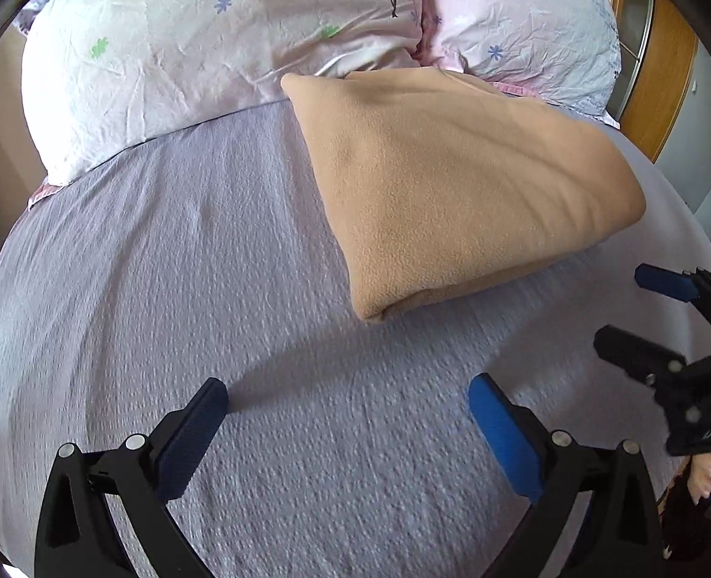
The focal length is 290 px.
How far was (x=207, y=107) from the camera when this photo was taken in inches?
9.04

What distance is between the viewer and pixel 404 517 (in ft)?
0.28

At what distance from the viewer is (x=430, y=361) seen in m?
0.12

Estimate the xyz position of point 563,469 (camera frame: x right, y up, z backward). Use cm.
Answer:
(5.4, -4.5, -4.9)

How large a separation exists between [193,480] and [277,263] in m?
0.11

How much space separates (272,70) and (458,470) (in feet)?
1.14

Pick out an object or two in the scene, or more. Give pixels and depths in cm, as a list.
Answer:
- grey bed sheet [170, 281]: 13.6 cm
- folded tan garment [453, 187]: 11.7 cm

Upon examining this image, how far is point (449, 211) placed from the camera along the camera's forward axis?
11.3cm

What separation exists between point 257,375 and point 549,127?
0.767 ft

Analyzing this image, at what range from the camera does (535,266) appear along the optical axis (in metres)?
0.13

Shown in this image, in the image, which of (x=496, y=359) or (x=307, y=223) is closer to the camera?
(x=496, y=359)

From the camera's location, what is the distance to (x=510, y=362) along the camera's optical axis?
0.12 m

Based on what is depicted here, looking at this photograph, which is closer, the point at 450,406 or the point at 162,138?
the point at 450,406

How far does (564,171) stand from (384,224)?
12.3 centimetres

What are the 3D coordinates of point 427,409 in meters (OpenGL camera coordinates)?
(0.030, -0.049, -0.109)

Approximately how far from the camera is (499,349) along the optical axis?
0.12 metres

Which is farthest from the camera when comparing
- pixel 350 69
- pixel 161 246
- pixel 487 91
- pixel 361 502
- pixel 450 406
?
pixel 350 69

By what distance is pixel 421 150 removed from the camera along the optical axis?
124 mm
